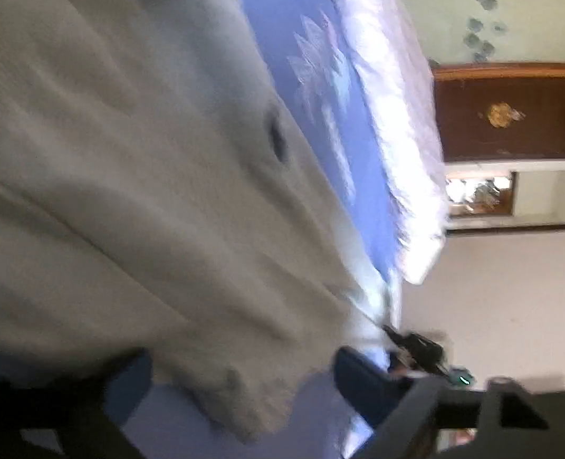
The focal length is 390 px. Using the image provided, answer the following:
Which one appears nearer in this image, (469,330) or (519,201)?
(469,330)

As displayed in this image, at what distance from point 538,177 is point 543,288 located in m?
1.25

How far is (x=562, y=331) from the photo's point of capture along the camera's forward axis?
5.254ft

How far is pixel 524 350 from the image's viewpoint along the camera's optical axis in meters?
1.63

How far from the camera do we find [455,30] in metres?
1.79

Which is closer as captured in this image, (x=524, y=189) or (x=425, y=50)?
(x=425, y=50)

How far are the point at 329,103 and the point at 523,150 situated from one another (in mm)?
2559

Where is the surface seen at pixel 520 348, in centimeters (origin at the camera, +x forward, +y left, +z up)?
(163.8, -120.6, -56.0)

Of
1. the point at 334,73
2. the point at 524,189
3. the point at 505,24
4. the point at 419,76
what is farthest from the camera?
the point at 524,189

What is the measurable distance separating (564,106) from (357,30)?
2.23 m

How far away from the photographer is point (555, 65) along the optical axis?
5.611 ft

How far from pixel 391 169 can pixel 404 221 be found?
20.3cm

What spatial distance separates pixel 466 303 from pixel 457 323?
0.13 m

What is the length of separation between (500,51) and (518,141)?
2.706 feet

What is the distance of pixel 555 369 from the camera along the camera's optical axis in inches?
58.57

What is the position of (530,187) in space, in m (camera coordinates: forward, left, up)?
(2.712, -2.011, 0.377)

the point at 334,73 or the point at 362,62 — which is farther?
the point at 362,62

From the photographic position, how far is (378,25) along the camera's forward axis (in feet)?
2.27

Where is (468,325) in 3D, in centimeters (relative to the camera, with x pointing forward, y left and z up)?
(184.1, -97.7, -47.4)

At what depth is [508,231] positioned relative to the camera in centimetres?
212.3

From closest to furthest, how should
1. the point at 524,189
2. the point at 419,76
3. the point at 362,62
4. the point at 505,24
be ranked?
the point at 362,62, the point at 419,76, the point at 505,24, the point at 524,189

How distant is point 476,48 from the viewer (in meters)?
1.82

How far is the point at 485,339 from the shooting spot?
175.4cm
